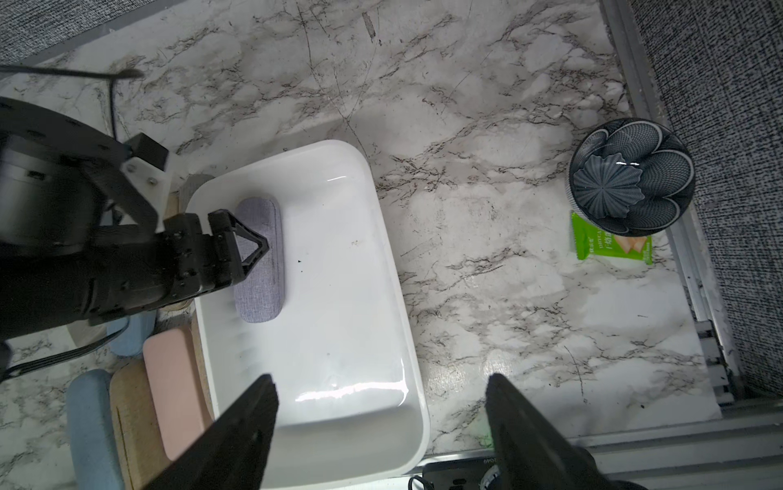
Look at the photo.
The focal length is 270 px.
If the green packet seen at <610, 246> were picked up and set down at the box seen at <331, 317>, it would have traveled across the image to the left.
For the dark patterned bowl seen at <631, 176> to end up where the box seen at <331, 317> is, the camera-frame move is 14 inches left, 7 inches down and 2 inches forward.
